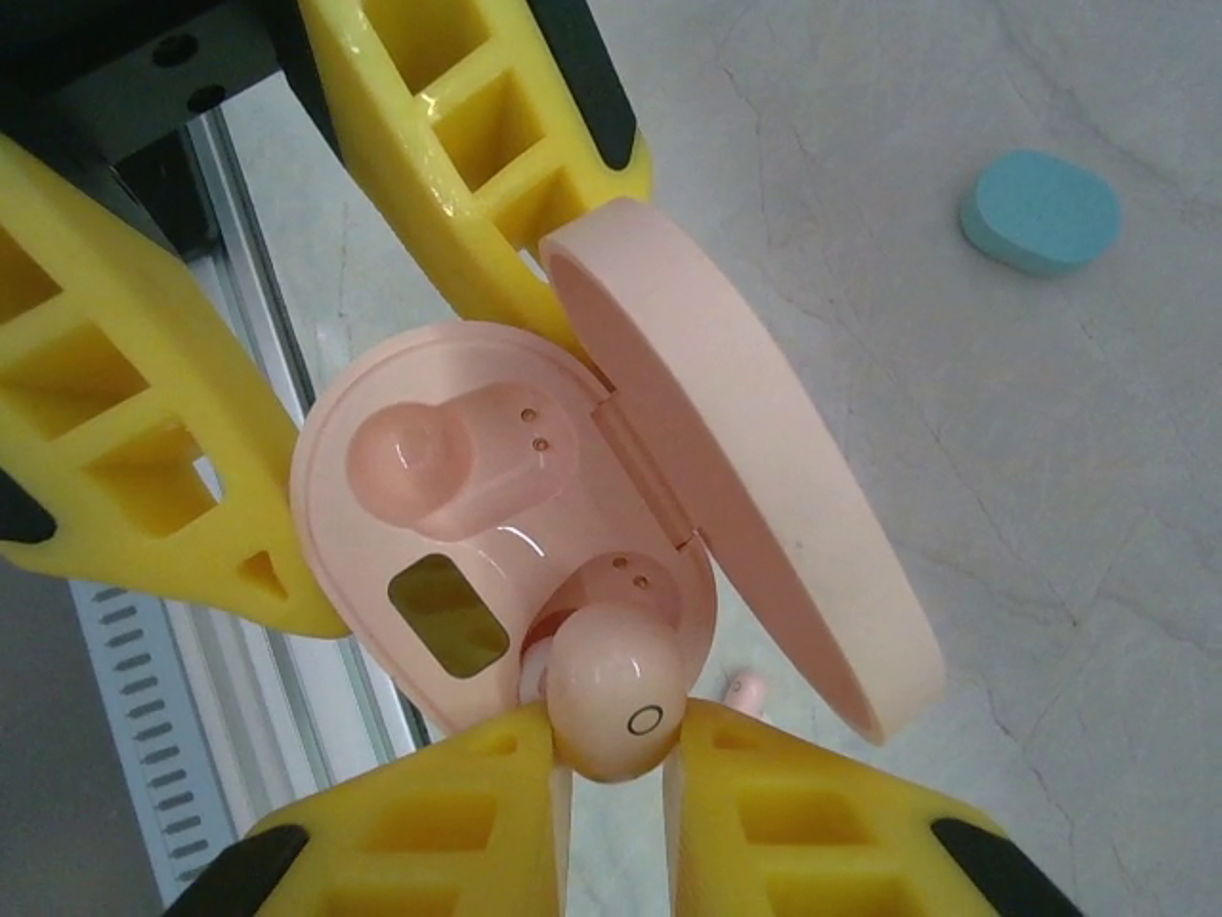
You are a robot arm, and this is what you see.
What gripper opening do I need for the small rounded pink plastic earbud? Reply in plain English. That'd be about 0.015 m.
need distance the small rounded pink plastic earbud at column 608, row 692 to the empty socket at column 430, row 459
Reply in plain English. Somewhere around 0.033 m.
